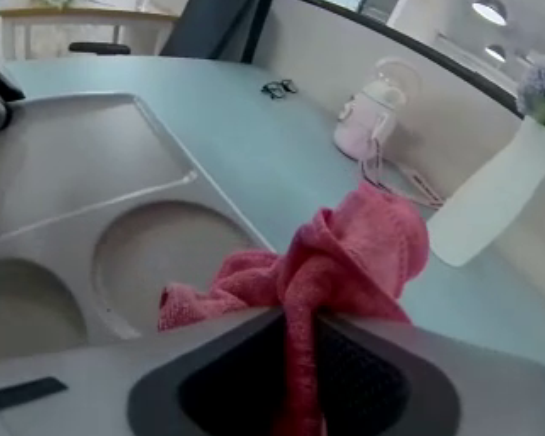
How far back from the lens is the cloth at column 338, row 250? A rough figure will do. It's 10 cm away.
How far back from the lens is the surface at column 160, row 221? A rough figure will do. It's 15 cm away.
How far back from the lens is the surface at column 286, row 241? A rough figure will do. It's 28 cm away.
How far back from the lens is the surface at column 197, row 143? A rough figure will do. It's 35 cm away.
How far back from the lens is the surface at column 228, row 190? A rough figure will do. It's 31 cm away.
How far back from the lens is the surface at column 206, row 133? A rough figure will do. It's 37 cm away.
